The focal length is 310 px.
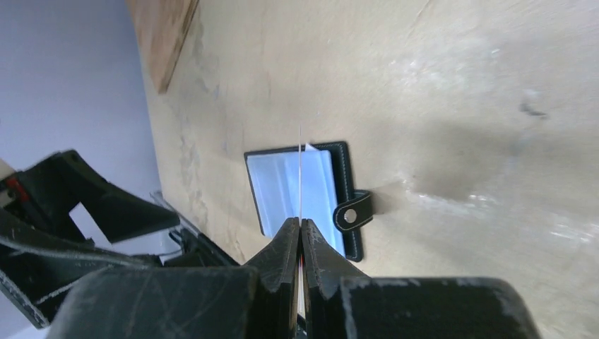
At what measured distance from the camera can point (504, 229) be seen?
0.17 metres

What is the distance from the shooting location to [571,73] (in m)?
0.14

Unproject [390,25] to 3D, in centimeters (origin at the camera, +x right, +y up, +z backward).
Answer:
(5.5, 9.6, -19.7)

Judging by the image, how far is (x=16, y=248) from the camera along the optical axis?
0.20m

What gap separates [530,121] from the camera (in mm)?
152

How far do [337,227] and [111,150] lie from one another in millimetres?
636

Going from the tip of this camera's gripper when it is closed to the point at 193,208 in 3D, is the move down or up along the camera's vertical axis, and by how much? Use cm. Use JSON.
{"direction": "down", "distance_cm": 3.8}

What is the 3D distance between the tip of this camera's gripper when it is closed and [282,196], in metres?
0.17

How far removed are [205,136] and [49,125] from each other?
0.37m

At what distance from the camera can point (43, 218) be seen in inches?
9.79

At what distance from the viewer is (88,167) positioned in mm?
288

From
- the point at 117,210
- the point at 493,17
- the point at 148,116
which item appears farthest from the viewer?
the point at 148,116

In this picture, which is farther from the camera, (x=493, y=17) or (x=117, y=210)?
(x=117, y=210)

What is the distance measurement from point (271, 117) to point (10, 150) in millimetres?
559

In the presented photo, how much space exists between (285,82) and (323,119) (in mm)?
60

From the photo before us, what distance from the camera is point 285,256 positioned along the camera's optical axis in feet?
0.30

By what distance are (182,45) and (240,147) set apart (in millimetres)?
195

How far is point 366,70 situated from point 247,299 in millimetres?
212

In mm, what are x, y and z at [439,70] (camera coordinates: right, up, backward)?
(80, 61, -181)

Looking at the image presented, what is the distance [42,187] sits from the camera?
25.5cm

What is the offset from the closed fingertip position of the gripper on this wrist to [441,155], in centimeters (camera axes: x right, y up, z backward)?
(8.7, 3.8, -4.2)

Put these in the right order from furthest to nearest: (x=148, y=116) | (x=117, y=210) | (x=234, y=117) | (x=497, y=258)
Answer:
(x=148, y=116), (x=234, y=117), (x=117, y=210), (x=497, y=258)

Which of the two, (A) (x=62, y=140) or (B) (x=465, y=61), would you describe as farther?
(A) (x=62, y=140)

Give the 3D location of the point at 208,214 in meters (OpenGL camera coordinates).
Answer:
(-0.161, -0.067, -0.511)

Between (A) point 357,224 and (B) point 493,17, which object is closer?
(B) point 493,17

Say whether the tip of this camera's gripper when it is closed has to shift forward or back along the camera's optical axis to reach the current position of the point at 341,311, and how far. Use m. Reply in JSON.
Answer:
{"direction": "back", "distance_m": 0.116}

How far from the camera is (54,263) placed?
221 mm
